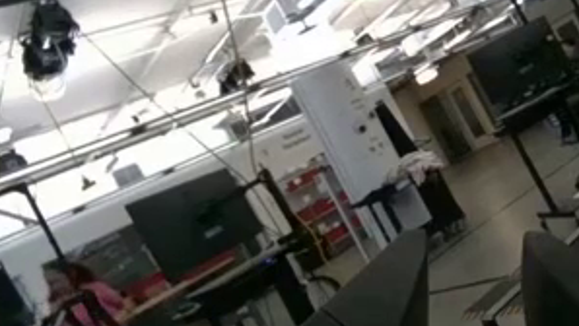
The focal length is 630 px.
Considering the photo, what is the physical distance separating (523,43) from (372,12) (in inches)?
58.82

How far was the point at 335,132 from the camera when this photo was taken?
194.89 inches

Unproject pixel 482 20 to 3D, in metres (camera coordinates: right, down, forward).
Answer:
(1.548, -1.151, 4.847)

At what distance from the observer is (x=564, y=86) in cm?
355.5

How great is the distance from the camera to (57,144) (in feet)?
16.644

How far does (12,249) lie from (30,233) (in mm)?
141

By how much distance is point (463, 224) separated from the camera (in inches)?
184.54

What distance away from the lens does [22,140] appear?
197.00 inches

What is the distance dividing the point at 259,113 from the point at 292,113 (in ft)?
0.818

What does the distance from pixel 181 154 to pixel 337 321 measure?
5059 millimetres

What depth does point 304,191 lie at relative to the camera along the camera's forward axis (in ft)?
16.063

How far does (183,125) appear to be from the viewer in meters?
5.025

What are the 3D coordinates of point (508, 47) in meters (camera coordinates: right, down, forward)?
(1.315, -0.700, 3.619)

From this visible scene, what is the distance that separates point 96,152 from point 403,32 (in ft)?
8.010

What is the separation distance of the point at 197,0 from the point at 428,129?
2131 millimetres

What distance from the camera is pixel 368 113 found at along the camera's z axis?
5.086 m

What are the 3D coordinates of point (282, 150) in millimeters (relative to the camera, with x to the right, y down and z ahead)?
(-28, -99, 4964)

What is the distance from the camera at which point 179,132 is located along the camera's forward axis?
5.043 m
